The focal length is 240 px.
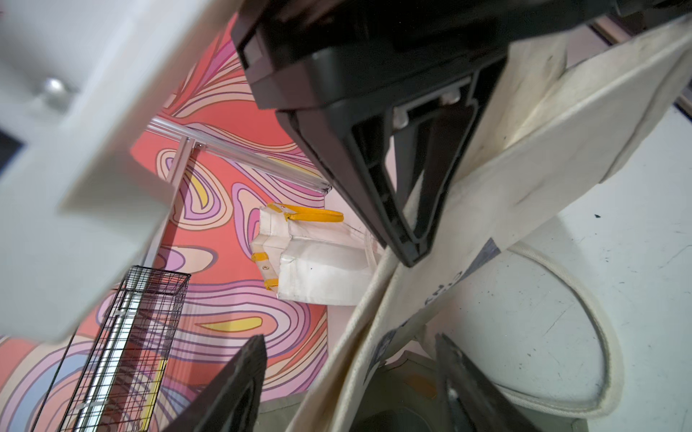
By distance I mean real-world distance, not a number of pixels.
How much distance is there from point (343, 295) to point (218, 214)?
439 mm

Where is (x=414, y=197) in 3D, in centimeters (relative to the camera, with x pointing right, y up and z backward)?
(2.9, 0.6, -10.6)

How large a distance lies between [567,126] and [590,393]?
299mm

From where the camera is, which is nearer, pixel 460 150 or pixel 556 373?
pixel 460 150

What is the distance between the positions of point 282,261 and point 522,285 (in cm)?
38.2

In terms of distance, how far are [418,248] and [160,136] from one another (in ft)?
2.738

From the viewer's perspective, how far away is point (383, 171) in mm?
78

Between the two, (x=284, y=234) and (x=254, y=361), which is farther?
(x=284, y=234)

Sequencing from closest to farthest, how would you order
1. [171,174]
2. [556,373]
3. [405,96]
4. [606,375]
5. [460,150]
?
[405,96]
[460,150]
[606,375]
[556,373]
[171,174]

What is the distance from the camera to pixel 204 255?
631 millimetres

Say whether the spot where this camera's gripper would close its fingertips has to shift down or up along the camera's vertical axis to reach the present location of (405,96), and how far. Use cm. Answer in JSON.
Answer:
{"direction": "up", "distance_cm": 7.8}

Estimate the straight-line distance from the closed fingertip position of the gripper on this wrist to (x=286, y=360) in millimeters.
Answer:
634

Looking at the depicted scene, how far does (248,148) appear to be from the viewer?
2.577 feet

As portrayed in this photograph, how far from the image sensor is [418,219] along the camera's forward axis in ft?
0.354

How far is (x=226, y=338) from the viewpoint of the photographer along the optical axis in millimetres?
579

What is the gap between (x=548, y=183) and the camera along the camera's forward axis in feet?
0.487

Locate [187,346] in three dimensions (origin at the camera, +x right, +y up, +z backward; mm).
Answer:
(-354, -277, -535)

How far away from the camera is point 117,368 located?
44.2cm

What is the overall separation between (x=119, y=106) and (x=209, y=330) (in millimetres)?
656

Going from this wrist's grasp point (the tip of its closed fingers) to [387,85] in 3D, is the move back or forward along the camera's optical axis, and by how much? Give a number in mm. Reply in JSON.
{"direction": "back", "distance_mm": 37}

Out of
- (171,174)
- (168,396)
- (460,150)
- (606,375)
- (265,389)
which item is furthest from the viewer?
(171,174)

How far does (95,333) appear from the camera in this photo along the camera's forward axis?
462 mm

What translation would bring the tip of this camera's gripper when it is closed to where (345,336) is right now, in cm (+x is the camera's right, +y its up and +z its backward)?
(-0.1, -0.2, -1.3)

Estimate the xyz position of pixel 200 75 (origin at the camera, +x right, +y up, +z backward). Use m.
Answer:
(-0.355, 0.309, -0.580)

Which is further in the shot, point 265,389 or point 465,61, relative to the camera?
point 265,389

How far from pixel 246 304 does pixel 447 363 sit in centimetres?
65.8

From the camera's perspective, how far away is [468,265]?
16.4 cm
